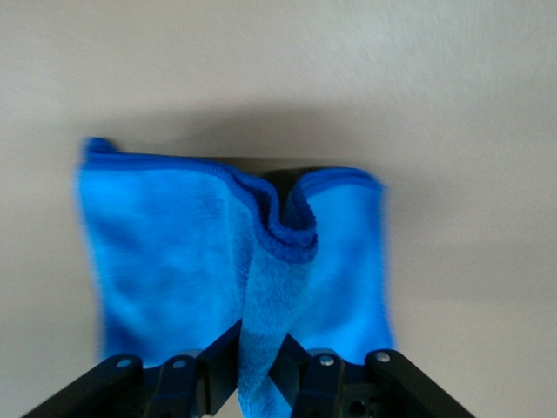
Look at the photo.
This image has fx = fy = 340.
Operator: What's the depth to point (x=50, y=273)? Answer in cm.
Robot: 22.3 cm from the camera.
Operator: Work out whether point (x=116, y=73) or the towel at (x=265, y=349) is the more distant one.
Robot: Looks like point (x=116, y=73).
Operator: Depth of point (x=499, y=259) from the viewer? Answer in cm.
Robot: Close to 18.8 cm.
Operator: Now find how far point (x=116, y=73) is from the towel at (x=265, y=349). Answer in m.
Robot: It's about 0.155 m.
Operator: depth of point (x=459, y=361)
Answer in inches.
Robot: Around 8.5 in.
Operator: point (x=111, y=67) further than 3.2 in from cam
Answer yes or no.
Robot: Yes.
